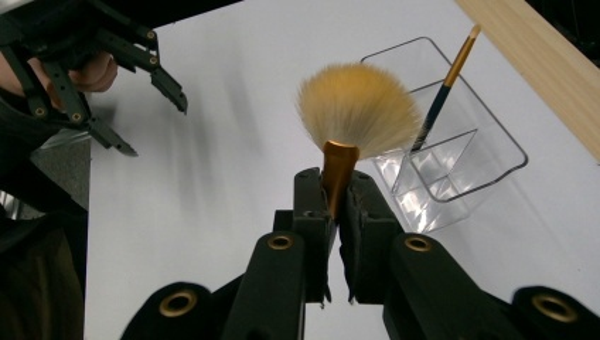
the point at (545, 106) camera range = 0.321 metres
the fan brush at (354, 106) z-depth = 0.081 metres
closer one (the thin paintbrush at (442, 92), the point at (515, 91)) = the thin paintbrush at (442, 92)
the point at (30, 264) distance from viewpoint = 0.412 metres
farther one between the point at (53, 303) and the point at (508, 269) = the point at (53, 303)
larger camera distance the point at (113, 34) or the point at (170, 24) = the point at (170, 24)
